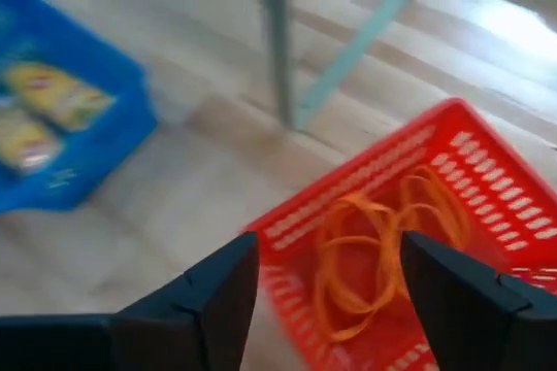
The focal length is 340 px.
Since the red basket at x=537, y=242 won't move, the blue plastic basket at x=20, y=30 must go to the right in the image to meet it.
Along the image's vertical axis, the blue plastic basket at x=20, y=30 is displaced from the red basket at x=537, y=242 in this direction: up.
